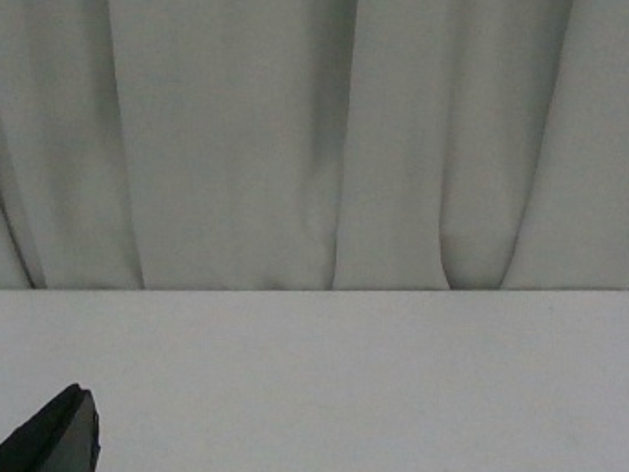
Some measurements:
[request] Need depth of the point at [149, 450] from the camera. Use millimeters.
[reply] Close to 426 millimeters.
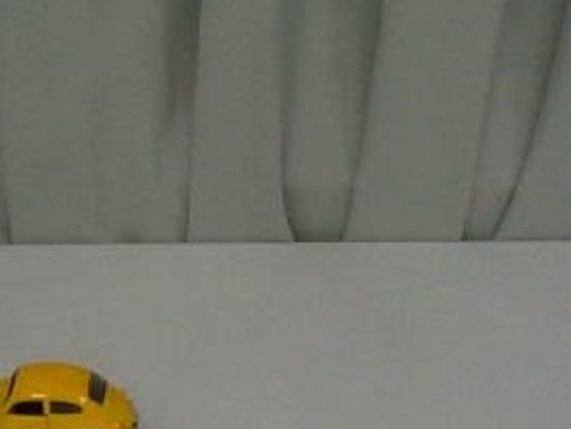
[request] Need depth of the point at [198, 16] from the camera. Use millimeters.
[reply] Close to 599 millimeters.
